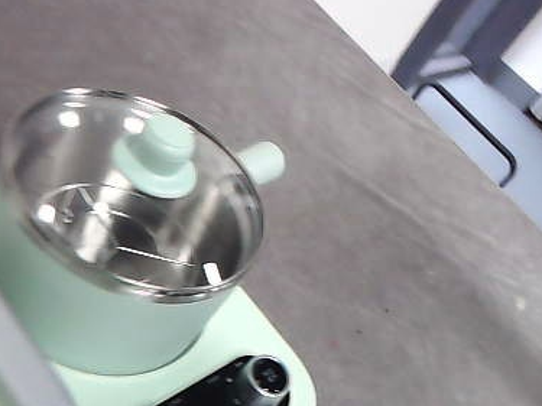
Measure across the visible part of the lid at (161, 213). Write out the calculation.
Physical size ~ 15.2 cm
Edge pixels: (15, 125), (245, 263)
Size in the image = sqrt((245 - 15)**2 + (263 - 125)**2) = 268 px
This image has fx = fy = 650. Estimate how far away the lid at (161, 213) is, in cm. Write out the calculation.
Distance from the camera = focal length * physical size / size in the image = 650 * 15.2 / 268 = 36.9 cm
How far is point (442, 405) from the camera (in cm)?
60.6
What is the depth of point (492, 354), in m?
0.68
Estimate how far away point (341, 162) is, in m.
0.78
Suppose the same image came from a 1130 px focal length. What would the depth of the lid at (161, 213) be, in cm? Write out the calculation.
Distance from the camera = focal length * physical size / size in the image = 1130 * 15.2 / 268 = 64.1 cm
